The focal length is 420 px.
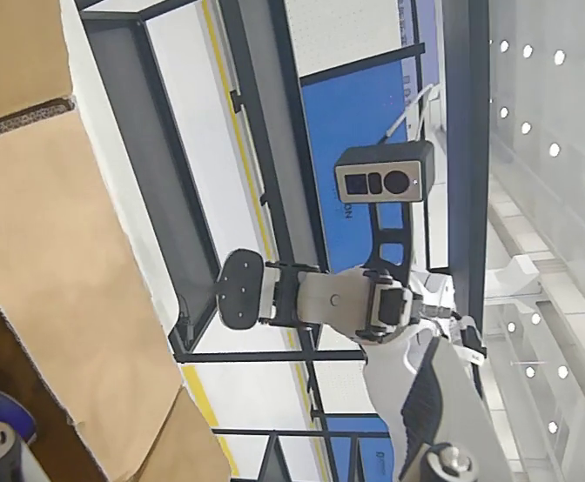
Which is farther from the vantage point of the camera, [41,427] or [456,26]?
[456,26]

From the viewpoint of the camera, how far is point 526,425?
4.81 metres

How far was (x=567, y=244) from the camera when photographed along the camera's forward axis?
5433 millimetres

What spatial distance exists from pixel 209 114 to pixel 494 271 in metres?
4.24

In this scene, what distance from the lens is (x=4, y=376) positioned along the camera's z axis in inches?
10.30

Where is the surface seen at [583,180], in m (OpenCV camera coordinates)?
(3.182, -0.640, 5.158)

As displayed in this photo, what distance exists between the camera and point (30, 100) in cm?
21.9

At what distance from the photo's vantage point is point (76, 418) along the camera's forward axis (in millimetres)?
210

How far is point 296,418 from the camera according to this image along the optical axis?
3.12 m

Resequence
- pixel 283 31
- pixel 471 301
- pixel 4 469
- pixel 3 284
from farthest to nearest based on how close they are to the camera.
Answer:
1. pixel 283 31
2. pixel 471 301
3. pixel 3 284
4. pixel 4 469

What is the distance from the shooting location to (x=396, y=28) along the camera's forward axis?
104.73 inches

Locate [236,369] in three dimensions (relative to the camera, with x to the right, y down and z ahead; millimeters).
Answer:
(-307, 712, 2258)

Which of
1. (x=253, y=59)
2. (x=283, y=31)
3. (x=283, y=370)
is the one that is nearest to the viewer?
(x=253, y=59)

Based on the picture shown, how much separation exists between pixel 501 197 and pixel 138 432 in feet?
20.79

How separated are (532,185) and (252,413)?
497.3 cm

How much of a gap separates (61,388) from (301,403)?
11.058ft

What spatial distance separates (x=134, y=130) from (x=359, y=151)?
0.83m

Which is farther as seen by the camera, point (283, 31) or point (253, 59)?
point (283, 31)

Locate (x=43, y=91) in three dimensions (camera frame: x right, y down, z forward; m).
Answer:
(-0.136, -0.084, 0.228)

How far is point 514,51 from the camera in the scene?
18.072 ft

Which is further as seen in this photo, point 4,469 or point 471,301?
point 471,301

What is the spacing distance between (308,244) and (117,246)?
80.3cm

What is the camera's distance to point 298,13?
268.8 centimetres
